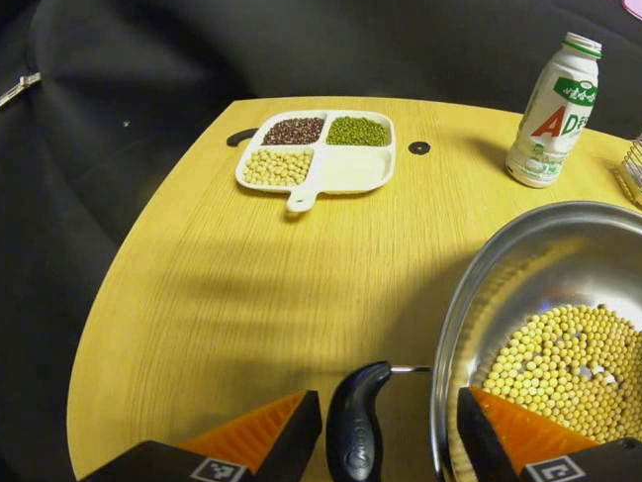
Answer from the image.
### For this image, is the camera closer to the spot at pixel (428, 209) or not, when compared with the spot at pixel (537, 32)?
Yes.

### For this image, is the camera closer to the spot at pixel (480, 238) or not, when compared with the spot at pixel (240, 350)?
No.

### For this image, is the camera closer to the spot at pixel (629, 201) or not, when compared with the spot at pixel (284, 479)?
No.

